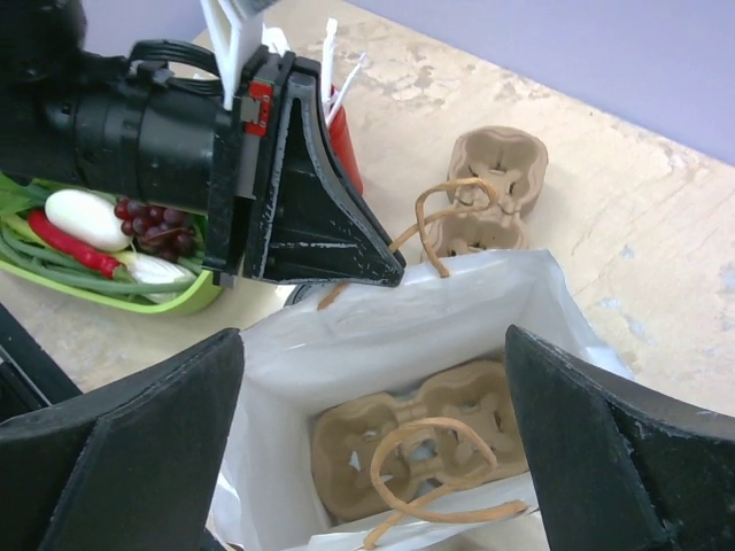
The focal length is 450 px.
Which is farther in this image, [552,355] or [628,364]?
[628,364]

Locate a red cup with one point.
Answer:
(345, 161)

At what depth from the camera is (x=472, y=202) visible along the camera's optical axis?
1.620 ft

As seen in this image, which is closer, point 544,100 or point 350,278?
point 350,278

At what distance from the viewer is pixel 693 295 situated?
496 millimetres

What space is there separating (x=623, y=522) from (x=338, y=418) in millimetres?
385

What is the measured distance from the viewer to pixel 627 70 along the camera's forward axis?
55.2 cm

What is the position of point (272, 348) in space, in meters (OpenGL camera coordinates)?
(-0.067, -0.042, -0.292)

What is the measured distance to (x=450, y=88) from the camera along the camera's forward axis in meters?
0.658

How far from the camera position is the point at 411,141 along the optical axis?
628mm

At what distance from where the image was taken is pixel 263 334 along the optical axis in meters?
0.275

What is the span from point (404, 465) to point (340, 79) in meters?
0.561

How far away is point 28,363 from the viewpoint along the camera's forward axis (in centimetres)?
56.5

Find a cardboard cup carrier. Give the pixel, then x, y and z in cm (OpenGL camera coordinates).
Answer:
[419, 448], at (4.1, -15.6, -42.4)

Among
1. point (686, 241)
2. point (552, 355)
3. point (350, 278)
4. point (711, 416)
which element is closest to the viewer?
point (711, 416)

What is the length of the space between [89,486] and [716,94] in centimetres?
66.2

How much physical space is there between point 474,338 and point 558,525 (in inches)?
10.92

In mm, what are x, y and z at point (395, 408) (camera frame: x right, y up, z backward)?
(18, -121, -435)

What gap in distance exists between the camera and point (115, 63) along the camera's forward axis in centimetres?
18.5
